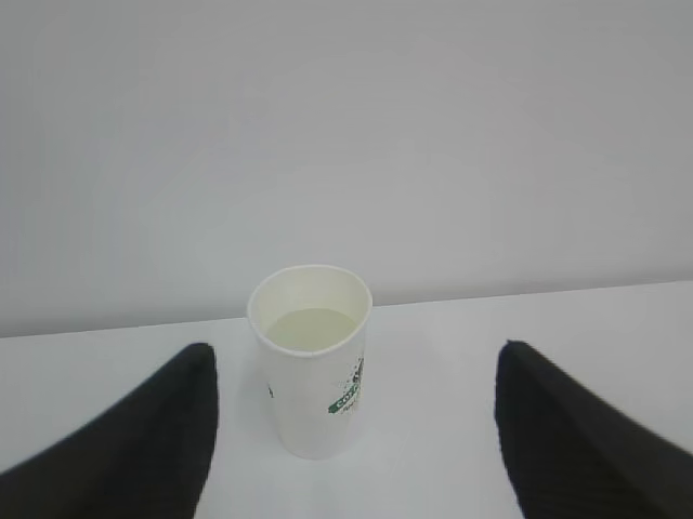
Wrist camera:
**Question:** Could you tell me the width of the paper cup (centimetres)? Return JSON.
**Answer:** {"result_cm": 6.8}

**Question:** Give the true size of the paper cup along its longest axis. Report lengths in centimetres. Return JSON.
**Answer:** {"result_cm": 13.2}

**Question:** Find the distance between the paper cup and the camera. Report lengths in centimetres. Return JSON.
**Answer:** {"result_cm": 30.5}

